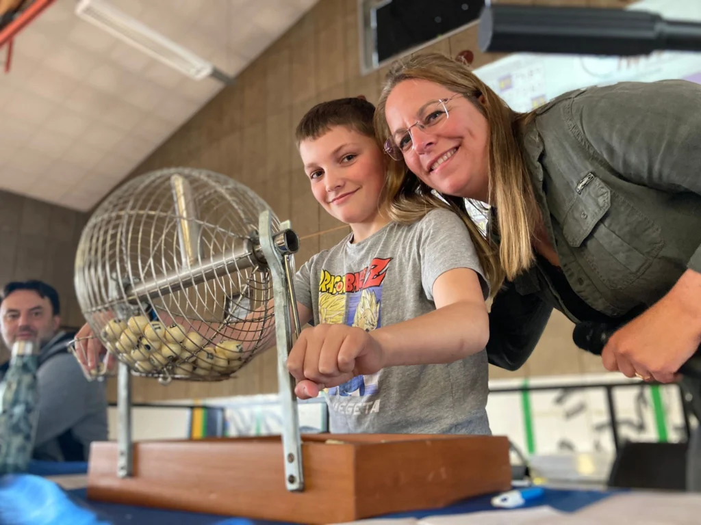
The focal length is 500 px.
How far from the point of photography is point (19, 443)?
0.85 metres

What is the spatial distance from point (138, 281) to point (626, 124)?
584 millimetres

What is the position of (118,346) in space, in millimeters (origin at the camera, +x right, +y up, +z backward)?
(-269, -97, -578)

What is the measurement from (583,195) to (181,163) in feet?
2.36

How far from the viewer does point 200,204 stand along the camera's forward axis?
25.7 inches

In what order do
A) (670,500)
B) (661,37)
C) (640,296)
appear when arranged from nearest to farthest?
1. (661,37)
2. (670,500)
3. (640,296)

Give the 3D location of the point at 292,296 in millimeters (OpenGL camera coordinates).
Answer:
(-58, -34, -503)

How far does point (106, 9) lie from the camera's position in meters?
1.31

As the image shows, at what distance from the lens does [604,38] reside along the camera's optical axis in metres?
0.21

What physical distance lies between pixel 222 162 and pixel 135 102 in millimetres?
462

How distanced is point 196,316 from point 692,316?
0.51 m

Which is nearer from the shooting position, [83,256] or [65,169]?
[83,256]

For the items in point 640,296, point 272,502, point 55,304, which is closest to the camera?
point 272,502

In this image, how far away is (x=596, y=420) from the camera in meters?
0.55

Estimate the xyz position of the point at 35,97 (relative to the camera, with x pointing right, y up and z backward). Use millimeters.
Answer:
(-787, 413, -1245)

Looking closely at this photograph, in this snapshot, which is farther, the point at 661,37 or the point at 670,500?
the point at 670,500

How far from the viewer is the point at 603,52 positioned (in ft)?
0.70

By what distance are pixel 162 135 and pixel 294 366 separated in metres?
0.80

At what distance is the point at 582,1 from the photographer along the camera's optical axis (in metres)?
0.23

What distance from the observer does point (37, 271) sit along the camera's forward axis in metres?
1.14

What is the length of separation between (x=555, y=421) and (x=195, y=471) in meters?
0.43

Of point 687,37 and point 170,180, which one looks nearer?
point 687,37

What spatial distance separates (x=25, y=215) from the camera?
113 centimetres
